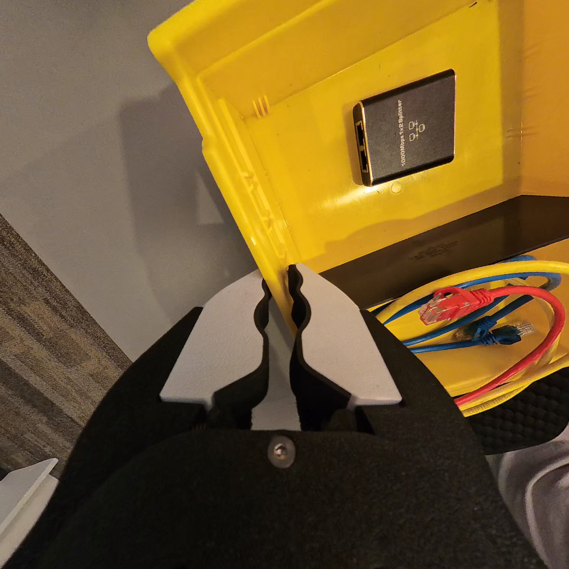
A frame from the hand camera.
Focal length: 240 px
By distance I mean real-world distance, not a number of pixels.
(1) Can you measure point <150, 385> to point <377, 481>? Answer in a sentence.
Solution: Point <150, 385> and point <377, 481> sit about 5.9 cm from each other.
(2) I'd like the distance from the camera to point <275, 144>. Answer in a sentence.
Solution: The image puts point <275, 144> at a depth of 17.5 cm.
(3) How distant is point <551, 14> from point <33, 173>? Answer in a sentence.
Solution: Measured in 3D, the distance from point <33, 173> to point <551, 14> is 35.5 cm.
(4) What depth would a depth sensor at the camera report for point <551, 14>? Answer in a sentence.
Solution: Measured from the camera, point <551, 14> is 13.6 cm away.
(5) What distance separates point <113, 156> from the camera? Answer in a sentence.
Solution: Point <113, 156> sits 17.9 cm from the camera.
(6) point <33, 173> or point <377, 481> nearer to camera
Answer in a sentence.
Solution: Between point <33, 173> and point <377, 481>, the one that comes first in depth is point <377, 481>.
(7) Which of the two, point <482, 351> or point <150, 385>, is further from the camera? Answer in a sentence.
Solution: Of the two, point <482, 351> and point <150, 385>, the farther is point <482, 351>.
